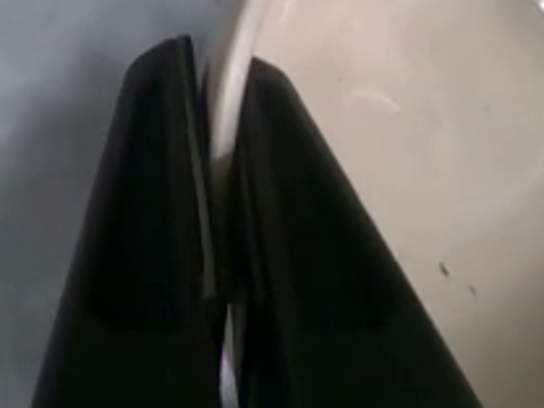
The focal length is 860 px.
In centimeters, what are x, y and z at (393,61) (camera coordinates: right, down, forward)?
(2.2, -2.7, 16.0)

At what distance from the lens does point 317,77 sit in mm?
153

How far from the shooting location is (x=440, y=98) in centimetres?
16.5

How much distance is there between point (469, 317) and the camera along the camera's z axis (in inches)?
6.68

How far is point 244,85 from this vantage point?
0.102 metres

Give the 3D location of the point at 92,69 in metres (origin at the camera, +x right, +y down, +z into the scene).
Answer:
(-0.141, -0.106, 0.648)

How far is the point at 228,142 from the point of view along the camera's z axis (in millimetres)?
102

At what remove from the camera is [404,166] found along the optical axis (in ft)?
0.539

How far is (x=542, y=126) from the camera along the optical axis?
17.3 cm

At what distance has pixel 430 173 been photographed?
0.167 m

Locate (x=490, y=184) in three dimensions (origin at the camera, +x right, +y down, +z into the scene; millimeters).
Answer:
(41, -4, 172)

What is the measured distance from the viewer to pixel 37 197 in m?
0.657
